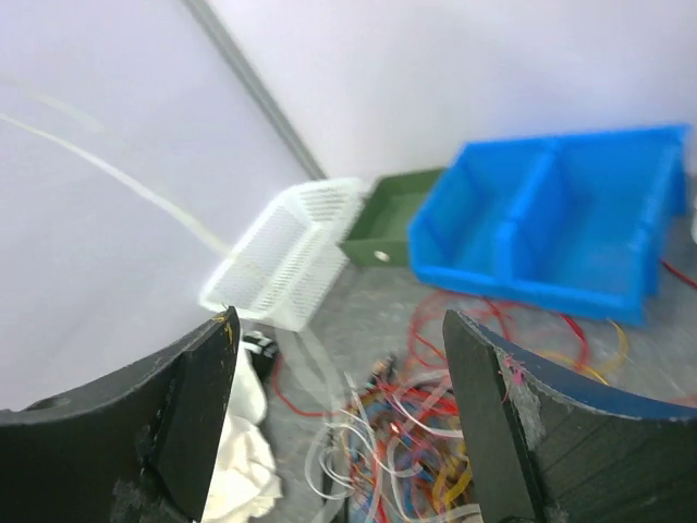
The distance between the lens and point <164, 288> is 32.6 in.
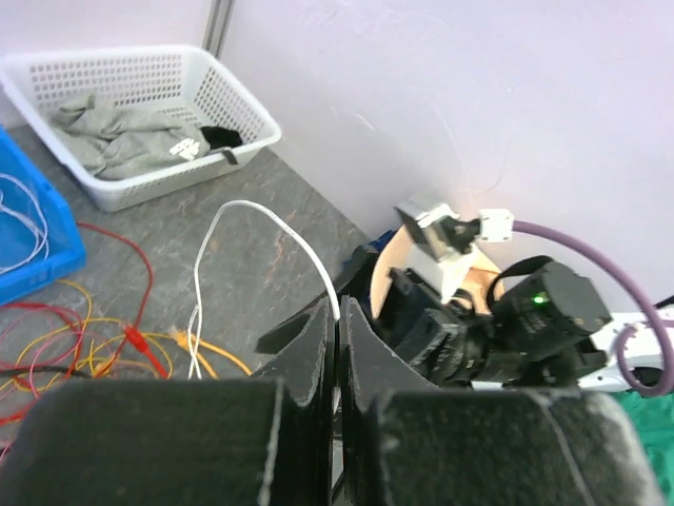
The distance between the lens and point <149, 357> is 19.3 in.
